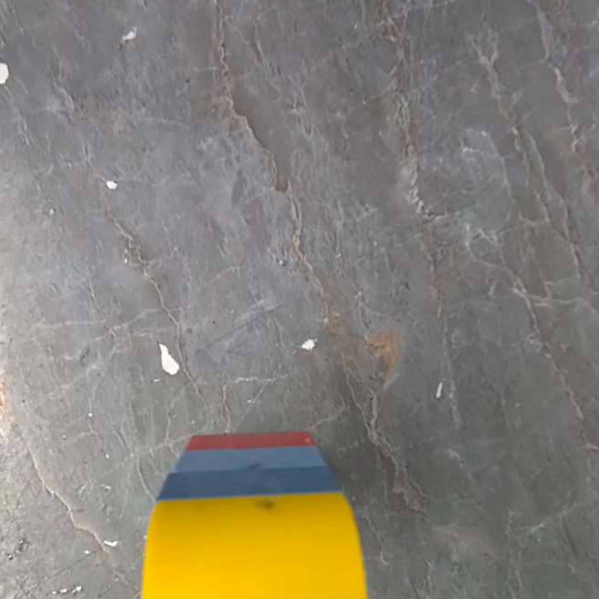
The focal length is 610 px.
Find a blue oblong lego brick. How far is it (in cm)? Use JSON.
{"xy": [237, 481], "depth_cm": 11.3}
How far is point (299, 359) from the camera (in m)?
0.234
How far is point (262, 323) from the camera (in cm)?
23.3
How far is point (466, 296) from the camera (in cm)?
23.1
